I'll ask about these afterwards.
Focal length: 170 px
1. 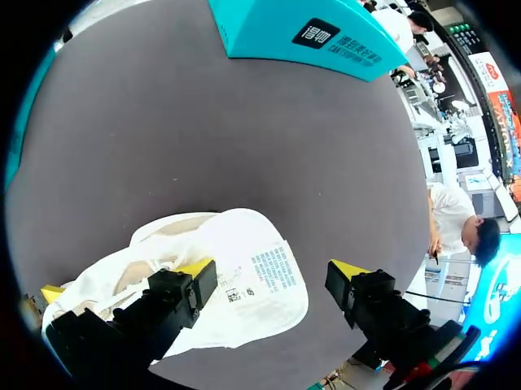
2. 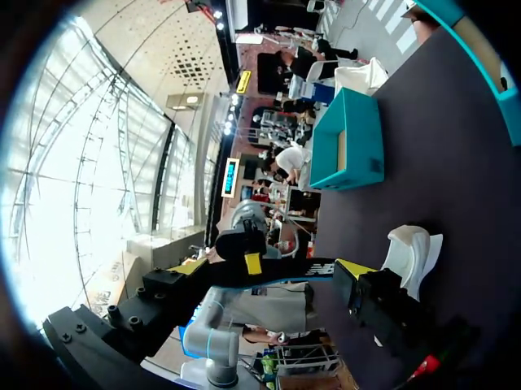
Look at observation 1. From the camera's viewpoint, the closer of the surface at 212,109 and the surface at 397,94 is the surface at 212,109.
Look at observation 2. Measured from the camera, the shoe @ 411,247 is 8in away.
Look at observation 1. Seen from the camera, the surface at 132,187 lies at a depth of 5in.
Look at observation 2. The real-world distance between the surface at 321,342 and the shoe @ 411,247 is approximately 97in.
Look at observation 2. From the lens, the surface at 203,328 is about 17in away.
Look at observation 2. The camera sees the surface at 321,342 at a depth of 67in.
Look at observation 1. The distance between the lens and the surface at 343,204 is 9in.
